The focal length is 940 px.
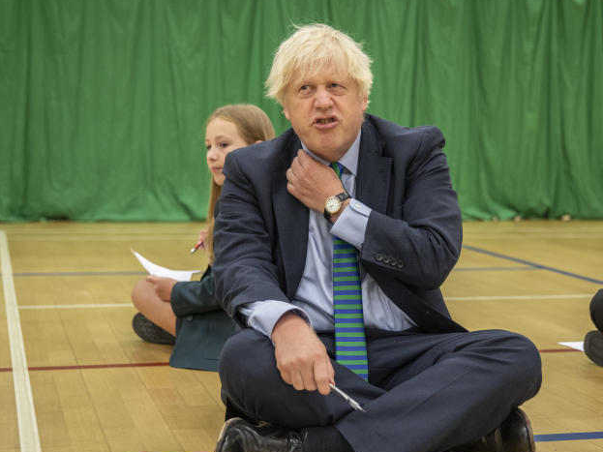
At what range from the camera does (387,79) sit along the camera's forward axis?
25.4 ft

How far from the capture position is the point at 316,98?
6.46 ft

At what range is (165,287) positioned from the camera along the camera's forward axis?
3.05m

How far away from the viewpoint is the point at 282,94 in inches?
80.7

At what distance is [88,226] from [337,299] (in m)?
5.17

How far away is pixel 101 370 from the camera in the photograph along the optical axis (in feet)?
9.37

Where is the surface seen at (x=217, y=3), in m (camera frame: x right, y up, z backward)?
(-0.65, 1.72, -7.35)

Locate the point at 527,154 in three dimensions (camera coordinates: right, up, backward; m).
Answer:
(1.95, 0.62, -8.00)

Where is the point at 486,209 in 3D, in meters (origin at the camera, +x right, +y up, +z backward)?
(1.58, 0.14, -7.97)

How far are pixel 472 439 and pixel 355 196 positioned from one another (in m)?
0.57

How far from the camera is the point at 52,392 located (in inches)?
102

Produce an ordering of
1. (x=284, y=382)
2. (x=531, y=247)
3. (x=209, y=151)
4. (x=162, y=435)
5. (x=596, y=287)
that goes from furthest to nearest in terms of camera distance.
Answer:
(x=531, y=247)
(x=596, y=287)
(x=209, y=151)
(x=162, y=435)
(x=284, y=382)

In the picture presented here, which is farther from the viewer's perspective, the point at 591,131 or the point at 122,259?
the point at 591,131

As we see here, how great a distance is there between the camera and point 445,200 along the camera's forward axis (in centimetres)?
203

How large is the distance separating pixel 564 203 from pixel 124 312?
5.30 meters

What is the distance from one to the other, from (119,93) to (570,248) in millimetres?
3530

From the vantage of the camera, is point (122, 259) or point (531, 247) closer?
point (122, 259)

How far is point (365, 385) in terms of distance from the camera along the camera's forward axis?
1937 millimetres

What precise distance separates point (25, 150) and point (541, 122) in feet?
13.9

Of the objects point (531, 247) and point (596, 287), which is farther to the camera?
point (531, 247)

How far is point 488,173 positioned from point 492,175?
0.13ft

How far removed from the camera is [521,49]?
26.1ft

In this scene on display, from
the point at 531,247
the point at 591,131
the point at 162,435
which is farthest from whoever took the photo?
the point at 591,131
